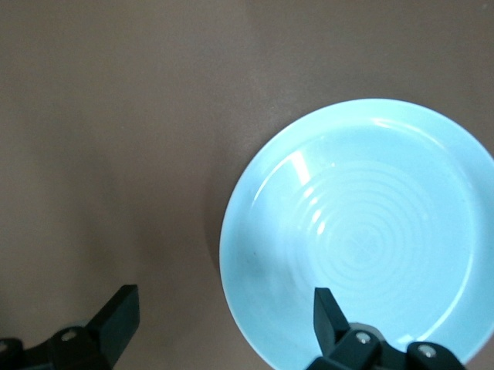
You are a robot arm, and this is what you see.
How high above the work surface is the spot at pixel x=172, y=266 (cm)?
about 0.0 cm
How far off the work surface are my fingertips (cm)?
about 3.3 cm
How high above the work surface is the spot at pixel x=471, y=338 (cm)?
about 1.6 cm
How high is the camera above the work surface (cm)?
about 19.4 cm
